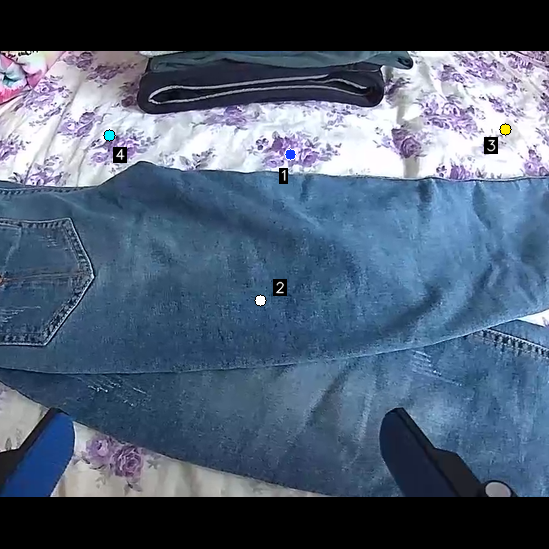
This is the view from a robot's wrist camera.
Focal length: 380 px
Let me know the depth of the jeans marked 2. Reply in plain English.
Estimated at 23.0 centimeters.

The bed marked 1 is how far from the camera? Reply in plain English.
Somewhere near 30.2 centimeters.

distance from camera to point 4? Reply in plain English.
That's 32.7 centimeters.

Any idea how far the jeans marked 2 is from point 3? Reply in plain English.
Around 33.9 centimeters, point to point.

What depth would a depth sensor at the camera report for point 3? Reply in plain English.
Roughly 33.6 centimeters.

